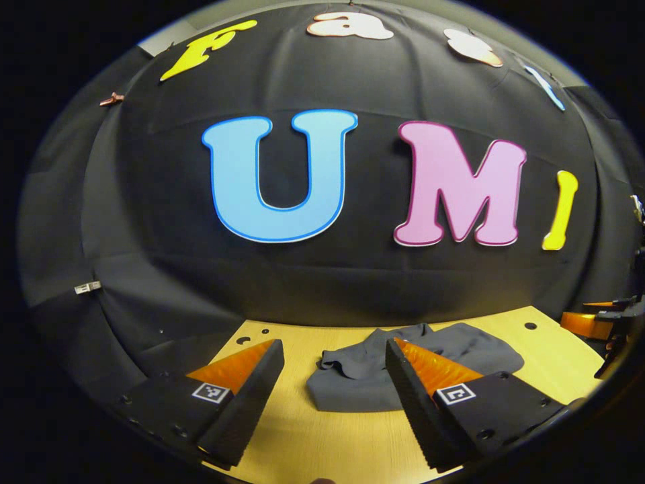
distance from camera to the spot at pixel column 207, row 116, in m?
Close to 0.376m.

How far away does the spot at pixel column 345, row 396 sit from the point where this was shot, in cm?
The camera is 31.9cm from the spot at pixel column 345, row 396.

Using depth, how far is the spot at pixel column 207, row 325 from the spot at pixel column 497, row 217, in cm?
Roughly 90.3cm.

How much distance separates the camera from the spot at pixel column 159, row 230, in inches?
The camera is 19.2in from the spot at pixel column 159, row 230.

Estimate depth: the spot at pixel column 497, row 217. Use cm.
The depth is 37.8cm.

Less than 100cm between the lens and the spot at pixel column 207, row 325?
Yes.

